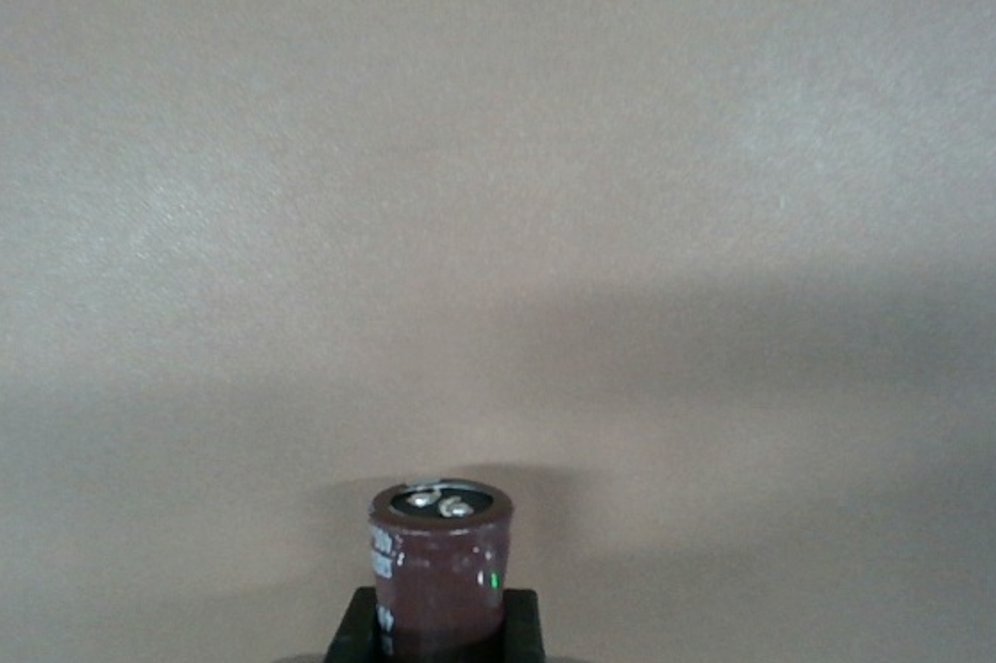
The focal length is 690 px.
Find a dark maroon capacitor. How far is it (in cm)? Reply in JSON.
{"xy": [439, 532], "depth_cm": 13.1}
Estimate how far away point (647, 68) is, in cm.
16.2
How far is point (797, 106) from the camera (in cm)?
16.3
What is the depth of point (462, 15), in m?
0.160
